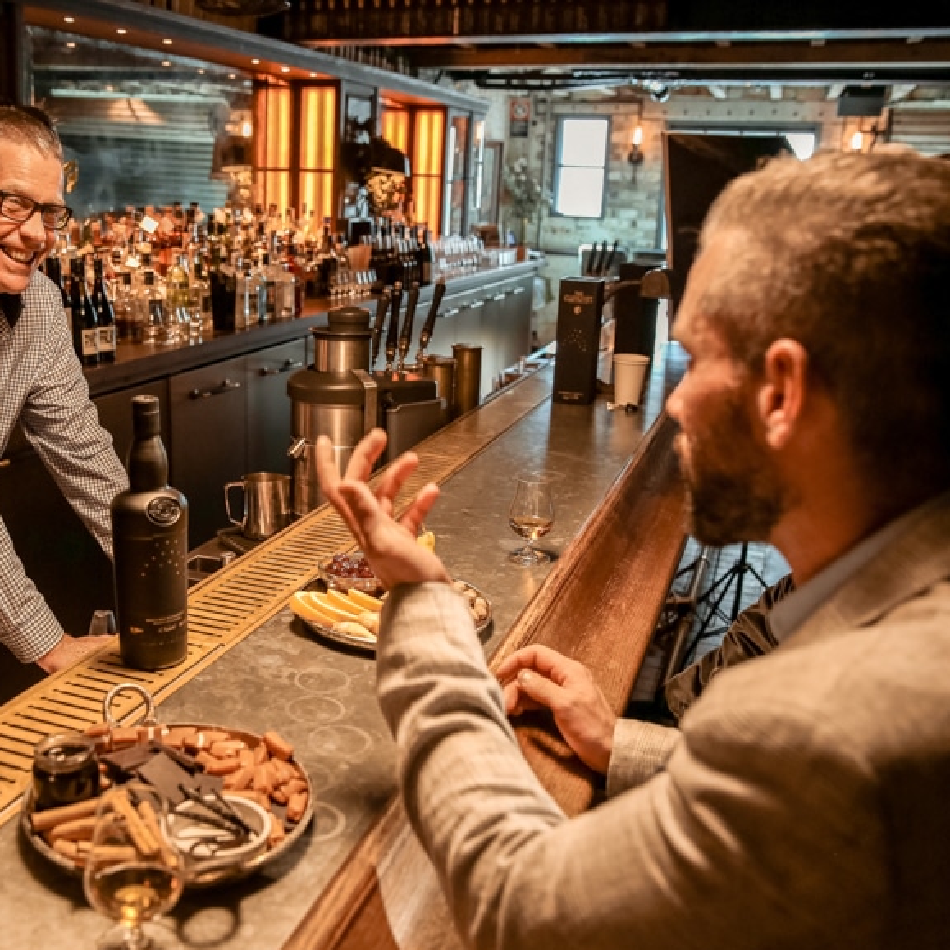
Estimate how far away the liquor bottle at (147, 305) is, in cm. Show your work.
Edge pixels: (147, 267), (150, 341)
Real span ≈ 30.7 cm
Span in the image = sqrt((150 - 147)^2 + (341 - 267)^2) = 74 px
Focal length ≈ 1090 px
Depth = focal length * real span / span in the image = 1090 * 30.7 / 74 = 452.2 cm
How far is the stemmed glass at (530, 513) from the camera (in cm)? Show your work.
Edge pixels: (530, 473), (530, 565)
Real span ≈ 17.8 cm
Span in the image = 565 - 473 = 92 px
Depth = focal length * real span / span in the image = 1090 * 17.8 / 92 = 210.9 cm
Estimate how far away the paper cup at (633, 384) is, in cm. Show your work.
Edge pixels: (631, 353), (631, 409)
Real span ≈ 19.7 cm
Span in the image = 409 - 353 = 56 px
Depth = focal length * real span / span in the image = 1090 * 19.7 / 56 = 383.4 cm
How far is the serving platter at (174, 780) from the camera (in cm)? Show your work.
Edge pixels: (24, 796), (313, 794)
Real span ≈ 31.3 cm
Span in the image = sqrt((313 - 24)^2 + (796 - 794)^2) = 289 px
Depth = focal length * real span / span in the image = 1090 * 31.3 / 289 = 118.1 cm
